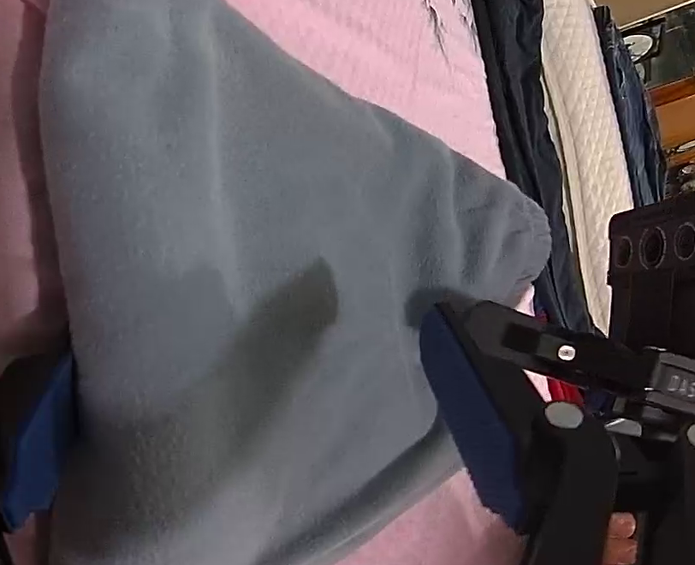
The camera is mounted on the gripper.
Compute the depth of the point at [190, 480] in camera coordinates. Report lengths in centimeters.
around 10.4 cm
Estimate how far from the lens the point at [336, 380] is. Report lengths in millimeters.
around 160 mm
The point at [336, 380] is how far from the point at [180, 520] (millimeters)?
around 71 mm
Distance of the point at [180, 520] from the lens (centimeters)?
around 9.9 cm
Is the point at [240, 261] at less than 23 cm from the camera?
yes
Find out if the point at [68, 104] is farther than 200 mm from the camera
no
